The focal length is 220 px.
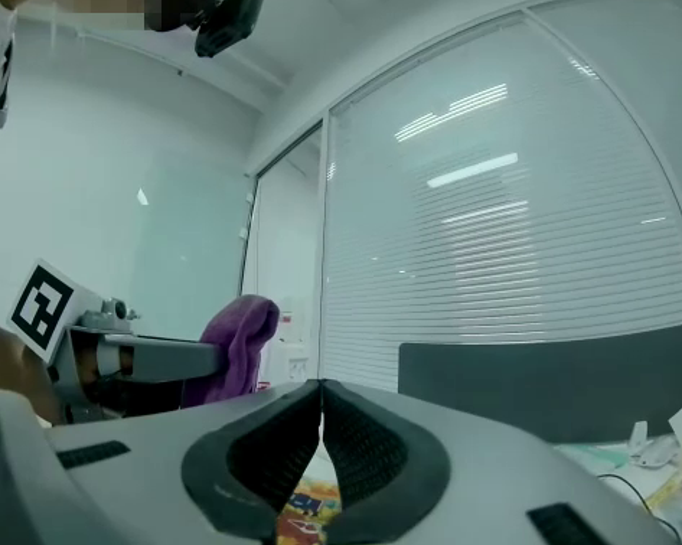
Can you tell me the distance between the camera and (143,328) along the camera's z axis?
1095mm

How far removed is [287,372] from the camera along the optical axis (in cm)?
185.9

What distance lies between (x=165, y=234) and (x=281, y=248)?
2.934 ft

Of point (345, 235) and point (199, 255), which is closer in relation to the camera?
point (345, 235)

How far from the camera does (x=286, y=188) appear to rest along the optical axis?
1.707 metres

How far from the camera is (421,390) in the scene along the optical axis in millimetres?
552

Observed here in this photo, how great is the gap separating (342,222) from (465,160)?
53.9cm

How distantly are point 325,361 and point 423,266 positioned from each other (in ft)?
1.753

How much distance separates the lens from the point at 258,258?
1781 millimetres

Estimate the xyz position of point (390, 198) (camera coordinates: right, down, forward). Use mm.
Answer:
(193, -287, 820)

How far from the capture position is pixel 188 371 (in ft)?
0.449

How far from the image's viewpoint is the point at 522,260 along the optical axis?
0.506 metres

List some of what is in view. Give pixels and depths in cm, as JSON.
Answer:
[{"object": "cloth", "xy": [235, 342], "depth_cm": 15.7}]

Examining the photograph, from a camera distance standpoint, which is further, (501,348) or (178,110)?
(178,110)

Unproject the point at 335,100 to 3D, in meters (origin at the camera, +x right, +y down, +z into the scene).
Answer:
(-0.016, -1.086, 1.165)

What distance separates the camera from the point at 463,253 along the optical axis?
614 millimetres

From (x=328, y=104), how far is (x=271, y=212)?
941 mm

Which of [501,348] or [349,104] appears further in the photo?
[349,104]
